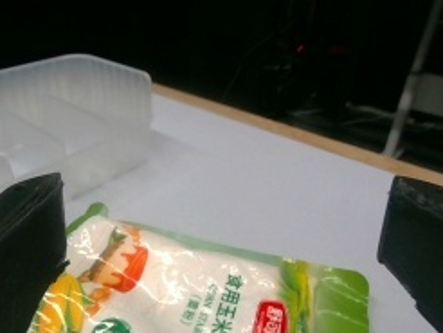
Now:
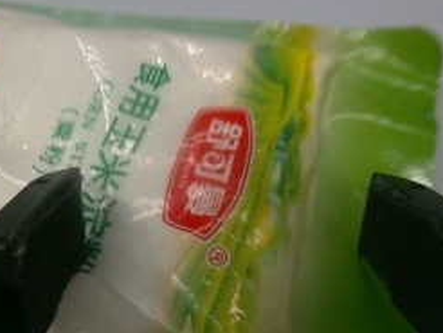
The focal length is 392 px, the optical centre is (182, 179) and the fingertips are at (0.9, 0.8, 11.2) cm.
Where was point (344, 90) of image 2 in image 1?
[324, 297]
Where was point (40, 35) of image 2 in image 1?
[174, 251]
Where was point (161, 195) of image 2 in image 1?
out of view
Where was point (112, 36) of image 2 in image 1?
[211, 256]
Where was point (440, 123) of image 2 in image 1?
[370, 319]
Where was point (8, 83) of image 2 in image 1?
[159, 275]
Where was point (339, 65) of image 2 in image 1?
[320, 284]
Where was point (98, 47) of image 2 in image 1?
[204, 262]
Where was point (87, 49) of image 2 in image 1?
[199, 262]
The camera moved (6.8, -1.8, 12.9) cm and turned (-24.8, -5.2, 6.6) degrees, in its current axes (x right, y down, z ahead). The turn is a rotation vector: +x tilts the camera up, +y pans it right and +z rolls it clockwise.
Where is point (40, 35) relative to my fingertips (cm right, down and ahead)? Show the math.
In image 1: (174, 251)
Lens distortion: small
Without the rotation = (174, 251) rotated by (24.8, 5.2, -6.6) degrees = (209, 77)
Parallax in x = 209 − 40 = 169 px
Pixels from centre = 209 − 182 = 27 px
Depth = (focal length × move right − pixels from centre × move ahead) ÷ parallax = (392 × 6.8 − 27 × 12.9) ÷ 169 = (2665.6 − 348.3) ÷ 169 = 2317.3 ÷ 169 = 13.7 cm
Right of the camera = (x − centre x) × depth ÷ focal length = (40 − 182) × 13.7 ÷ 392 = -5.0 cm
Down from the camera = (y − centre y) × depth ÷ focal length = (35 − 179) × 13.7 ÷ 392 = -5.0 cm
From the fingertips = (right, down, depth) − fingertips = (-5.0, -5.0, 13.7) − (0.9, 0.8, 11.2) = (-5.9, -5.8, 2.5) cm
If I closed now, would that point be between the fingertips? no
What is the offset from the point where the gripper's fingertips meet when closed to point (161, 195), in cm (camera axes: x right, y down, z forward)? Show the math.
In image 1: out of view, so can't triangulate
Depth ≈ 10.2 cm
Right of the camera = (x − centre x) × depth ÷ focal length = (161 − 182) × 10.2 ÷ 392 = -0.5 cm
Down from the camera = (y − centre y) × depth ÷ focal length = (195 − 179) × 10.2 ÷ 392 = 0.4 cm
From the fingertips = (right, down, depth) − fingertips = (-0.5, 0.4, 10.2) − (0.9, 0.8, 11.2) = (-1.4, -0.4, -1.0) cm
If I closed now, would that point be between the fingertips? yes
